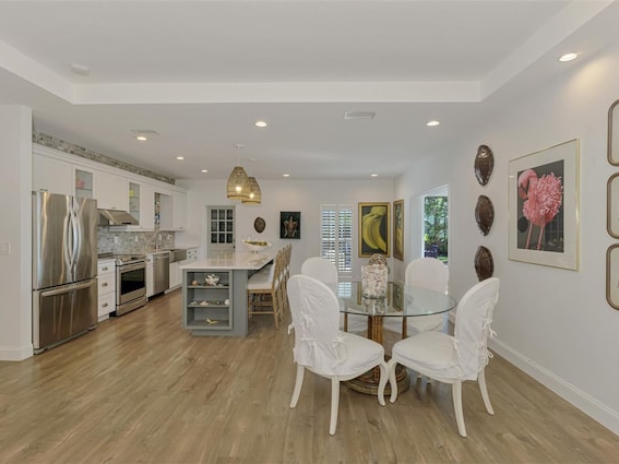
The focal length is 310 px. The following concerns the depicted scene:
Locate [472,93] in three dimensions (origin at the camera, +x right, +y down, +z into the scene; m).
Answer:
(1.53, -1.31, 2.91)

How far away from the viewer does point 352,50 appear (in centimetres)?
236

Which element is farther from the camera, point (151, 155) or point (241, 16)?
point (151, 155)

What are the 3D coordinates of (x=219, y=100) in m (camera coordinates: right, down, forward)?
(-0.84, -1.23, 2.90)

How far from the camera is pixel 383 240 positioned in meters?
7.43

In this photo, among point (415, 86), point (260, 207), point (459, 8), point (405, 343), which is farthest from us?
point (260, 207)

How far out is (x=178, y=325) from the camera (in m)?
4.17

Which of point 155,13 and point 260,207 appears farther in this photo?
point 260,207

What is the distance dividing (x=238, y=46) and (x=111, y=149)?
335cm

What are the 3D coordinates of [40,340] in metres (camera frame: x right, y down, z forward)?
(-2.78, 1.12, 3.19)

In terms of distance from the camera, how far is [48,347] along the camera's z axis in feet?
10.9

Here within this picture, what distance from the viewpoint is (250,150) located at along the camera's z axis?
4670mm

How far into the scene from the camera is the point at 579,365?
7.41ft

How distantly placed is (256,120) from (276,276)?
2015 millimetres

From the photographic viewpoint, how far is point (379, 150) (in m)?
4.66

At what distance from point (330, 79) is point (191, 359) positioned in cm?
302

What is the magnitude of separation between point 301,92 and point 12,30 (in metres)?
2.13

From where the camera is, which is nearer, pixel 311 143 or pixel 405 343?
pixel 405 343

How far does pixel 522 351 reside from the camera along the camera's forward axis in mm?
2843

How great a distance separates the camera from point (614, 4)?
1.67 metres

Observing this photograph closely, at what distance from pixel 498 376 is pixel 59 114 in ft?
16.3

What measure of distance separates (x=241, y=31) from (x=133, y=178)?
407cm

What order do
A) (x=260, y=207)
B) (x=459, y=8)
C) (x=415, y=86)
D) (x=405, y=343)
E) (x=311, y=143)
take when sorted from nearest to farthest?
(x=459, y=8) < (x=405, y=343) < (x=415, y=86) < (x=311, y=143) < (x=260, y=207)
